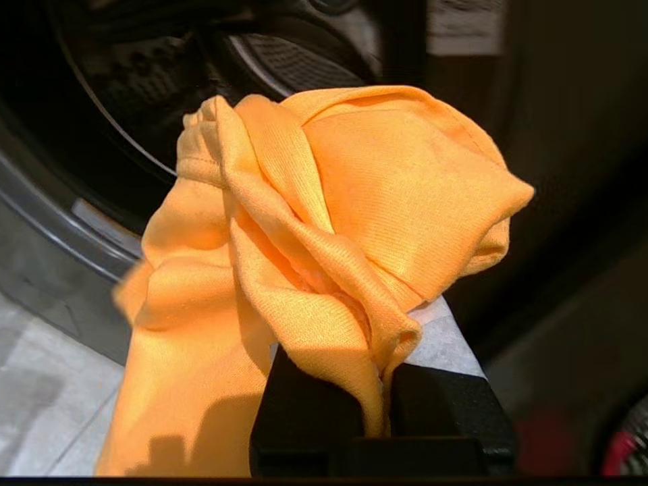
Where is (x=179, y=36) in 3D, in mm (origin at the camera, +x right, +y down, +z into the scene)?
(-245, -348, 731)

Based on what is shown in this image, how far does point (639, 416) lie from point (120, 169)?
569 millimetres

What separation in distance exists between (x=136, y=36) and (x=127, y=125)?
0.18m

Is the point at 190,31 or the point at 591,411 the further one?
the point at 190,31

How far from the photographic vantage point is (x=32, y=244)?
553 mm

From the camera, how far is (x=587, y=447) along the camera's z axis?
389mm

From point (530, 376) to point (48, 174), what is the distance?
55.7cm

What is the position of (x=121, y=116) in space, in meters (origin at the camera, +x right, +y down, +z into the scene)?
(-0.263, -0.164, 0.559)

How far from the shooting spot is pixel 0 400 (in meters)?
0.67

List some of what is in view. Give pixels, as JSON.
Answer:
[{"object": "yellow-orange garment", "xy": [325, 236]}]

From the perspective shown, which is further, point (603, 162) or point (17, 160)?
point (17, 160)

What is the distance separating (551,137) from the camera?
0.26 meters

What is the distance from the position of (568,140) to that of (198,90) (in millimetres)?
673

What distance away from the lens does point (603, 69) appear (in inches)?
8.81

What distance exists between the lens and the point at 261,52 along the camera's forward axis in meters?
0.83

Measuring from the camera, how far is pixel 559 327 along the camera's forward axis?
1.144 ft

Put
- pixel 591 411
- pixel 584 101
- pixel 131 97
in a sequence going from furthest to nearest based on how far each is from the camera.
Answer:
pixel 131 97 > pixel 591 411 > pixel 584 101

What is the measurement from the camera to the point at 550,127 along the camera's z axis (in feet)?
0.84
